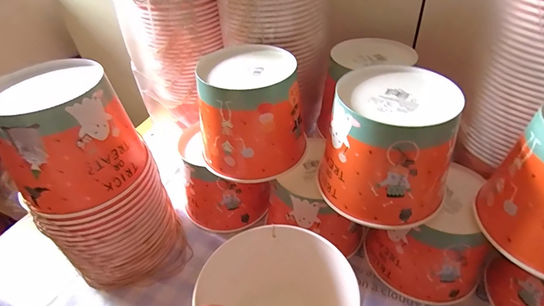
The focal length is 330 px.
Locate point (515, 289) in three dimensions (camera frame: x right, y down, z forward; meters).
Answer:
(0.305, 0.171, 0.416)

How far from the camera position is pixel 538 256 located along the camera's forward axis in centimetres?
32.9

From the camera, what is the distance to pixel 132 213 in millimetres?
448

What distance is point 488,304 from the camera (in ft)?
1.473

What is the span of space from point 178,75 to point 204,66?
0.175m

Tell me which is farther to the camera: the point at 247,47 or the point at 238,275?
the point at 247,47

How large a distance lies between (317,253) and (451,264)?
171mm

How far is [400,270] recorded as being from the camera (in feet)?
1.469

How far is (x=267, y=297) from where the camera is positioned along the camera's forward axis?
38.6 cm

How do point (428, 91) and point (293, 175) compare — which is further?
point (293, 175)

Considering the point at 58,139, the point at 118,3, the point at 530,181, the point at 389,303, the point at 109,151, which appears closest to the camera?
the point at 530,181

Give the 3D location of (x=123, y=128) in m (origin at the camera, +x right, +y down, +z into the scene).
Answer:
(-0.186, -0.031, 0.417)

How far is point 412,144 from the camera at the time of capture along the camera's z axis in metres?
0.327

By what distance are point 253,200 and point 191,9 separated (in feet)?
1.074

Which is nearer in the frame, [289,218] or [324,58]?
[289,218]

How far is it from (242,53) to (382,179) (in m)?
0.267

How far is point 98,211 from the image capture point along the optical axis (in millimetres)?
412

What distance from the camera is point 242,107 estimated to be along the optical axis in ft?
1.324

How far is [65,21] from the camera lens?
3.877ft

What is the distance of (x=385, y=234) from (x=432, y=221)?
0.278 ft

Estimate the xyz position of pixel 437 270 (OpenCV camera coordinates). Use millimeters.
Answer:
(207, 148, 417)

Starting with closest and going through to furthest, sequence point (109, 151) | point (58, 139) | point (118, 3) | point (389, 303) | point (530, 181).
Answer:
point (530, 181), point (58, 139), point (109, 151), point (389, 303), point (118, 3)

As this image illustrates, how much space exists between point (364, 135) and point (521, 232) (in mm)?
186
